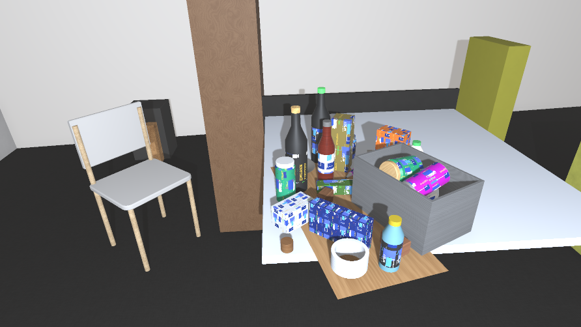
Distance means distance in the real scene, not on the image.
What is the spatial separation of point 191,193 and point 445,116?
5.029ft

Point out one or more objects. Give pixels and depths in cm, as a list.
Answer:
- box (342,141): 127.6 cm
- cylinder (286,245): 92.1 cm
- bottle (297,149): 112.7 cm
- jar (402,167): 98.3 cm

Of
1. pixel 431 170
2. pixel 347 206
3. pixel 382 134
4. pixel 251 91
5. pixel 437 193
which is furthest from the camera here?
pixel 251 91

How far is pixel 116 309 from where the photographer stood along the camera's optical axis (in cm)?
177.4

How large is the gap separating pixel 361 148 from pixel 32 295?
6.281 feet

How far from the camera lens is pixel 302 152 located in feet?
3.730

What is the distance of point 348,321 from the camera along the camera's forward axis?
1677mm

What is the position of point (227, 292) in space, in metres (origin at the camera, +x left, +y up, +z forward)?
(0.339, -0.694, 1.856)

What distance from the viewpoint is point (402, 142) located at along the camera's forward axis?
120.2 cm

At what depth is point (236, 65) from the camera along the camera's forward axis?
5.960ft

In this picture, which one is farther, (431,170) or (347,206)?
(347,206)

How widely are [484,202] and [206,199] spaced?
202.5 cm

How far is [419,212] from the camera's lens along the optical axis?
0.881m

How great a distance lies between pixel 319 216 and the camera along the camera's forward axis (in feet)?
3.174

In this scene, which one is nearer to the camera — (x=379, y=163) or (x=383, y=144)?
(x=379, y=163)

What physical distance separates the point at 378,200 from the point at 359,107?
1015 millimetres

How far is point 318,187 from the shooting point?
3.853 ft

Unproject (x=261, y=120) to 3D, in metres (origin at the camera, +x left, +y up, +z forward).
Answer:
(0.165, 0.247, 1.963)
